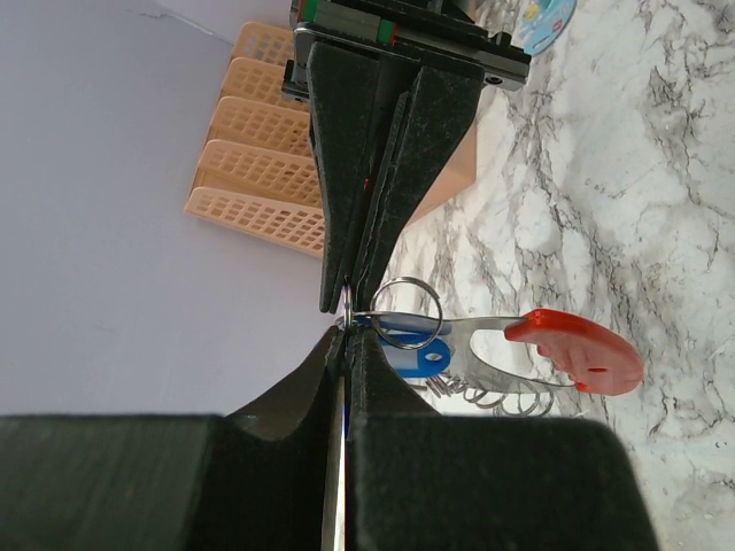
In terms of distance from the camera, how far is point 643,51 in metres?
0.375

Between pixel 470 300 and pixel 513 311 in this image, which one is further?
pixel 470 300

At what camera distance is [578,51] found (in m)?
0.442

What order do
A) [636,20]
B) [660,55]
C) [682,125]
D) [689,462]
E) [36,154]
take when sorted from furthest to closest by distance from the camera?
1. [36,154]
2. [636,20]
3. [660,55]
4. [682,125]
5. [689,462]

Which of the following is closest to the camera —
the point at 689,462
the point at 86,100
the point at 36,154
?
the point at 689,462

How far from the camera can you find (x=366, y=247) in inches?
5.46

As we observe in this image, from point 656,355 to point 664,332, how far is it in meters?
0.016

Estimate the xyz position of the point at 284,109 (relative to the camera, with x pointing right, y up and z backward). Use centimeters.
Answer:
(-13.0, 25.6, -66.9)

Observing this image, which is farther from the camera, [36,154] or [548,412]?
[36,154]

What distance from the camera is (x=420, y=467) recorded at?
0.031 meters

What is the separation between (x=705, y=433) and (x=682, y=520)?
0.053 m

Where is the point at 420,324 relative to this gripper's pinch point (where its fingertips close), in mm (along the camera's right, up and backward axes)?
(24, 4, -1)

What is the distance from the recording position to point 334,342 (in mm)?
124

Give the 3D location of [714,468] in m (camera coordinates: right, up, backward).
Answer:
(0.196, -0.107, -0.255)

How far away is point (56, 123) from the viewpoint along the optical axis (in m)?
0.607

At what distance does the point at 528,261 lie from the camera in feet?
1.382

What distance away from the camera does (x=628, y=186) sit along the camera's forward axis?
0.352m

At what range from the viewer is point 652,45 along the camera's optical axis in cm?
37.0

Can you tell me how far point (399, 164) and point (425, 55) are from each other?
0.034 m

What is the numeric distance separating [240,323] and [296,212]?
186 mm

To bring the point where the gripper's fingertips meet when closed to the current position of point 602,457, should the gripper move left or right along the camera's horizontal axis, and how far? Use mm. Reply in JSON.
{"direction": "right", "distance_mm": 24}

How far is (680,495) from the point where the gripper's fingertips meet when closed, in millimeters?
249

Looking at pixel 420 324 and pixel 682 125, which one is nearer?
pixel 420 324

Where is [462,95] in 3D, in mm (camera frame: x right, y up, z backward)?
(28, 58, -139)

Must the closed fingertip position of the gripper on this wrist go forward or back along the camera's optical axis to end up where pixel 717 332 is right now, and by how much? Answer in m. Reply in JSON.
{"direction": "forward", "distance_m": 0.123}

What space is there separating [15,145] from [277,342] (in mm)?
430

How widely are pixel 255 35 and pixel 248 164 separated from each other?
0.784ft
